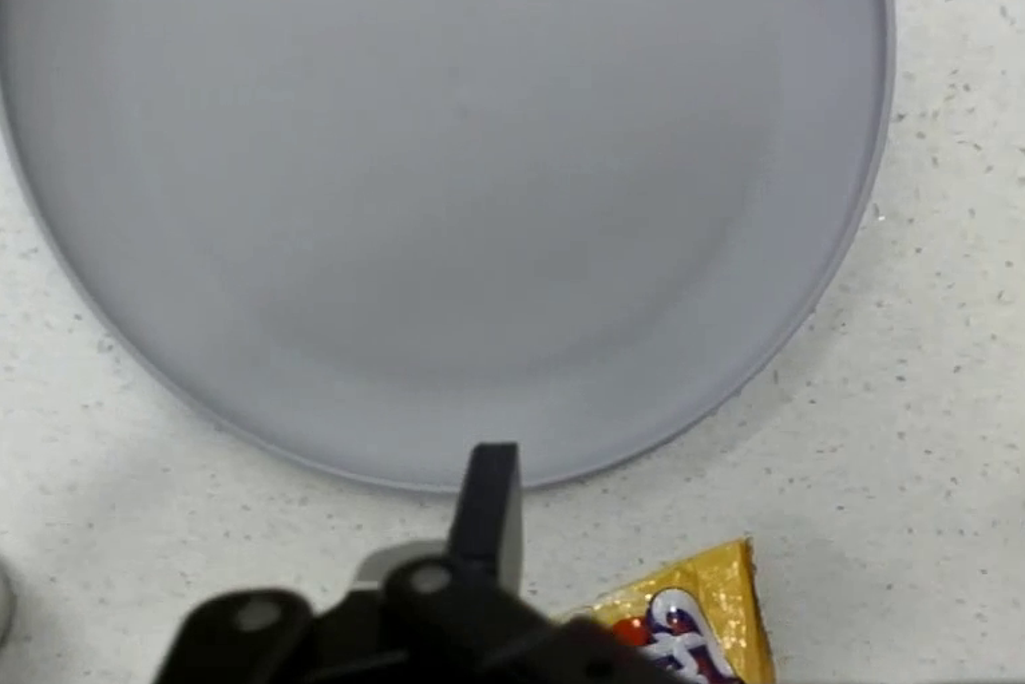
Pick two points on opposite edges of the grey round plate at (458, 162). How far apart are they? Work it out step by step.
Physical span: about 26.0 cm
Edge pixels: (24, 194), (870, 194)
Apparent span = 870 - 24 = 846 px
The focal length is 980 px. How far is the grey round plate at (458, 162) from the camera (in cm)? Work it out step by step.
Distance from the camera = focal length * physical span / apparent span = 980 * 26.0 / 846 = 30.1 cm
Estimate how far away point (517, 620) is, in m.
0.103
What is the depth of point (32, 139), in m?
0.290
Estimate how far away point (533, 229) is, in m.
0.319
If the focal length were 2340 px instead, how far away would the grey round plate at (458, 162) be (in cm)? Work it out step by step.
Distance from the camera = focal length * physical span / apparent span = 2340 * 26.0 / 846 = 71.9 cm
